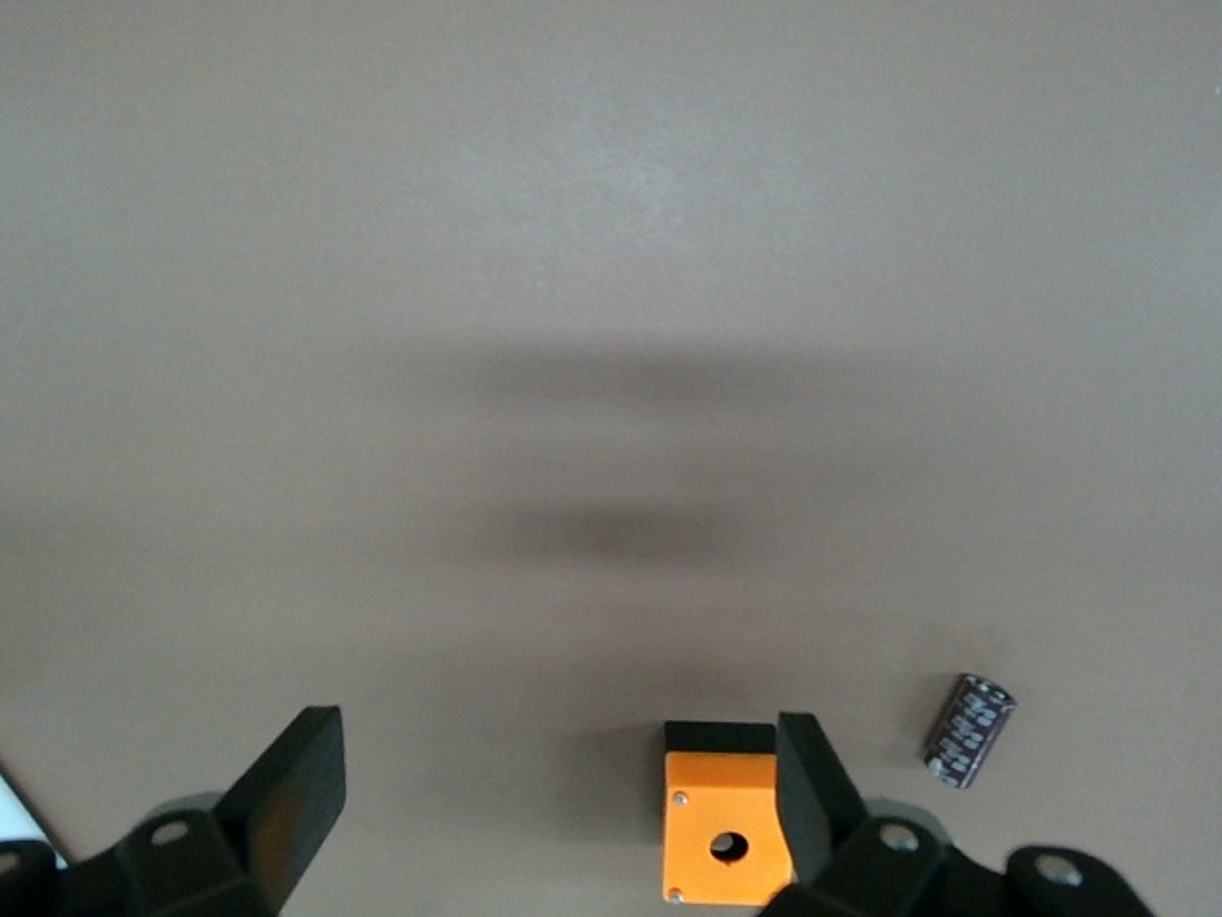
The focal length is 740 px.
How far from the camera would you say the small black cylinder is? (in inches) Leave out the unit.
17.0
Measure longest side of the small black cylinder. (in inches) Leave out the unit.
2.6
